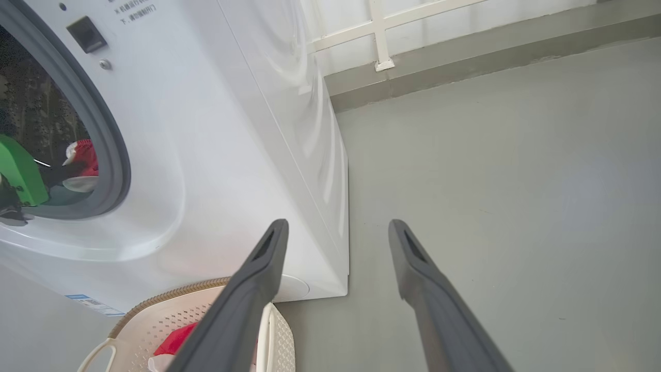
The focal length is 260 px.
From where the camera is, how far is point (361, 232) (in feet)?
1.925

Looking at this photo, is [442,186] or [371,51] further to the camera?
[371,51]

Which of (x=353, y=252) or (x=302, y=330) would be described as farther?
(x=353, y=252)

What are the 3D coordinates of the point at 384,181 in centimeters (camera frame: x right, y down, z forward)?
(15.1, -7.4, 68.5)

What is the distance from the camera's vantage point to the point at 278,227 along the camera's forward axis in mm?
101

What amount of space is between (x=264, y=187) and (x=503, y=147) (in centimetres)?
64.4

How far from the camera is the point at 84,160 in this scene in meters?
0.320

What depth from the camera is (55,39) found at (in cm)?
19.5

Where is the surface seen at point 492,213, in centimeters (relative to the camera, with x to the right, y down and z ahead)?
(33.9, 1.1, 51.8)

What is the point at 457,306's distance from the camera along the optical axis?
70 millimetres

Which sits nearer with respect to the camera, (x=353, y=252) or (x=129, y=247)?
(x=129, y=247)

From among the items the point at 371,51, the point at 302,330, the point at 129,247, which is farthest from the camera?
the point at 371,51

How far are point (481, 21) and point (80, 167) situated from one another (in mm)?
1383

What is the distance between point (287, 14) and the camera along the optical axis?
0.411 metres

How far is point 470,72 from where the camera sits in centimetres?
91.0

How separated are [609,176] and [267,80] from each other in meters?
0.679

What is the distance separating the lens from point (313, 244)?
0.348 meters

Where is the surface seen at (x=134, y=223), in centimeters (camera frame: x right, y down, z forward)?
(-28.0, 2.2, 36.1)

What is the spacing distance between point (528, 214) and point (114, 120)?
2.176ft

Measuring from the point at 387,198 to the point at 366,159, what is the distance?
18.2cm

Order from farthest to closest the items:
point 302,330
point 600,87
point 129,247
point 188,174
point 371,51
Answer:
point 371,51 → point 600,87 → point 302,330 → point 129,247 → point 188,174

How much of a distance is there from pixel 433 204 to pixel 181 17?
0.549 metres

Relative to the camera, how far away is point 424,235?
0.531 meters
